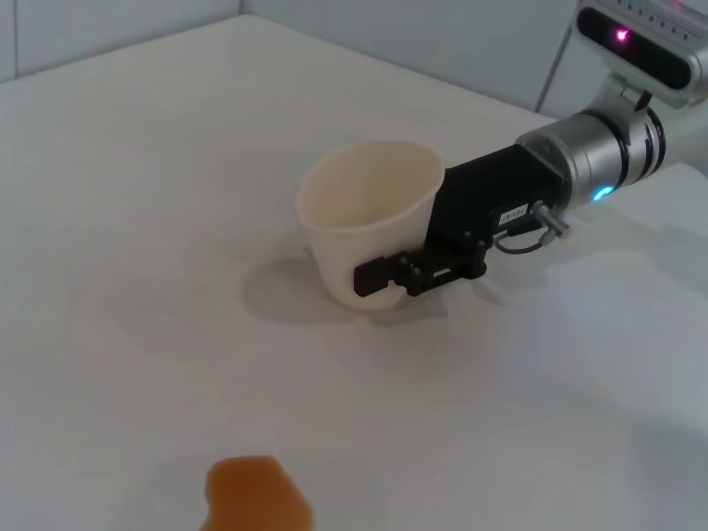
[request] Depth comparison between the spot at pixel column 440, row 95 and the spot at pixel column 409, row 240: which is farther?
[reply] spot at pixel column 440, row 95
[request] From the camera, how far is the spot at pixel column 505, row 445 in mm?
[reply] 337
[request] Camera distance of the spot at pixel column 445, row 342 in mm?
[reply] 395
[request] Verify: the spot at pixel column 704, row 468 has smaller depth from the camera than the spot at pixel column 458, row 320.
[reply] yes
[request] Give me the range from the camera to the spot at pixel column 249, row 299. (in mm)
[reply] 384
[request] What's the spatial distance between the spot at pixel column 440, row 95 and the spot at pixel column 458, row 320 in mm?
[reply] 437
